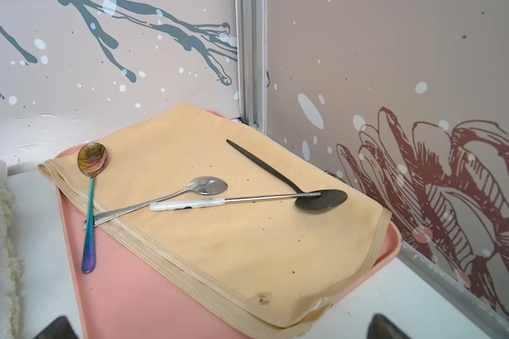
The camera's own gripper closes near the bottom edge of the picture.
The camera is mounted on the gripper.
distance gripper fingertips→the pink tray at column 158, row 311, in cm? Digits only. -> 15.0
